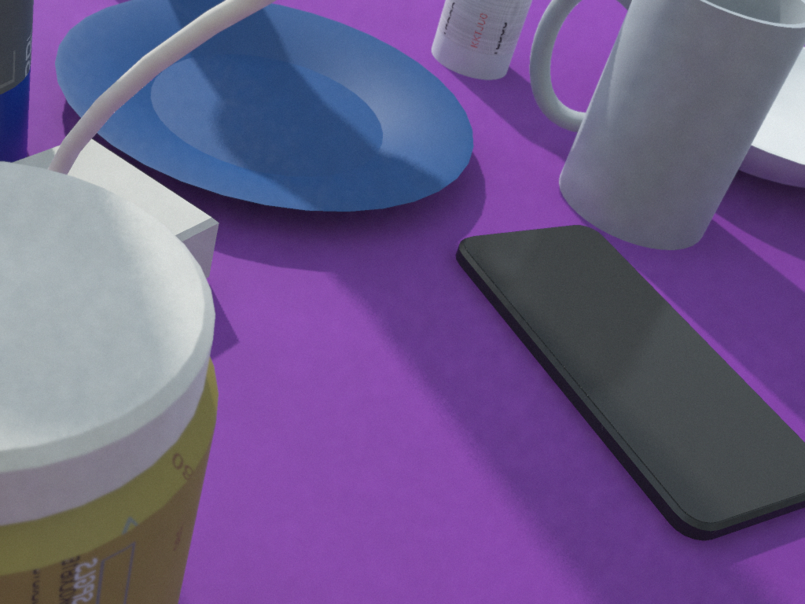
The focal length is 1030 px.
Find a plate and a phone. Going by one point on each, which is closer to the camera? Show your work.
Plate: pixel (272, 107), depth ≈ 47.8 cm
Phone: pixel (642, 379), depth ≈ 38.3 cm
Depths: 38.3 < 47.8
Closer to the camera: phone
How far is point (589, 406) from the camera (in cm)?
36.5
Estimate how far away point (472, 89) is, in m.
0.558
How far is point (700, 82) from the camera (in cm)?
42.6
